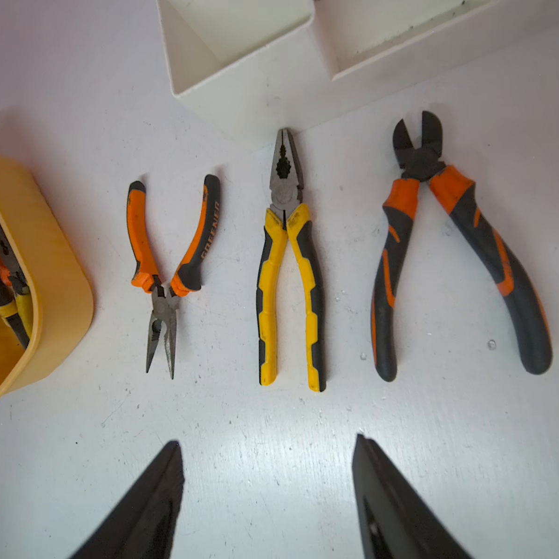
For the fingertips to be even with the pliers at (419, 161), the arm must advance 0.148 metres.
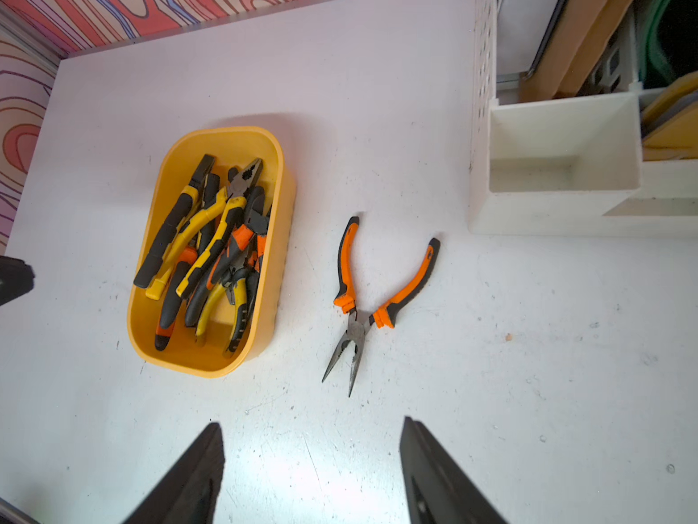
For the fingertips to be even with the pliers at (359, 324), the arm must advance 0.183 metres.
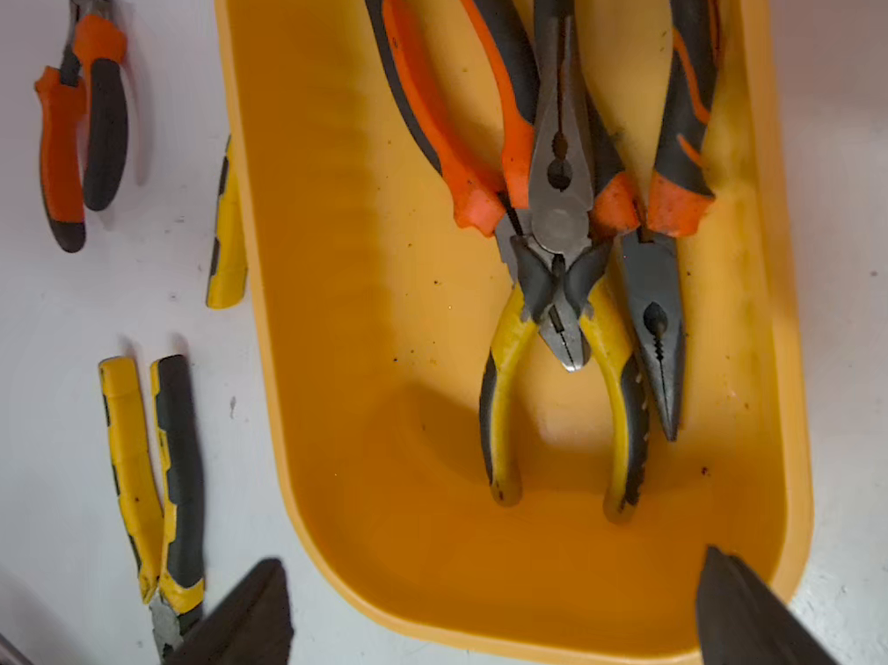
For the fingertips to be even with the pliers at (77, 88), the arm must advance 0.267 metres.
